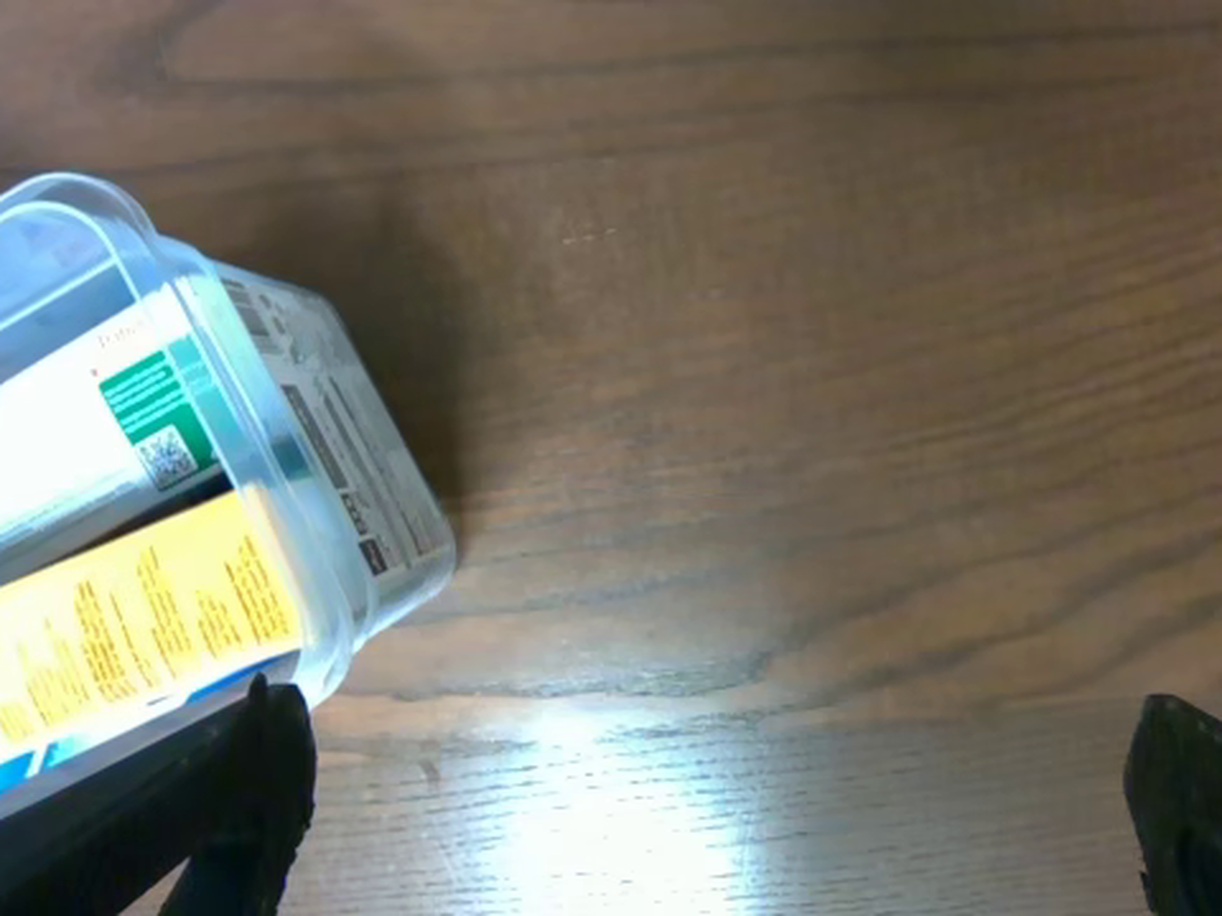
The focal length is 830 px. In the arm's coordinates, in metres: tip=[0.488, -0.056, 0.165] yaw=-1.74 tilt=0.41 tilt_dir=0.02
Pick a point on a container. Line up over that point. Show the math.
Container: pixel (141, 380)
Spot straight below the gripper: (765, 551)
Offset right in the picture ≈ -0.143 m
Offset up in the picture ≈ 0.050 m
Picture right, in the arm's axes = (cos(yaw), sin(yaw)) = (cos(-1.74), sin(-1.74)) = (-0.168, -0.986)
Picture up, in the arm's axes = (-sin(yaw), cos(yaw)) = (0.986, -0.168)
Move = offset right · picture right + offset up · picture up = -0.143 · (-0.168, -0.986) + 0.050 · (0.986, -0.168) = (0.073, 0.133) m
New position = tip + move = (0.488, -0.056) + (0.073, 0.133) = (0.561, 0.077) m
Distance to move = √(0.073² + 0.133²) = 0.152 m
Lined up already (within 0.02 m)? 0.152 ≥ 0.02, so no
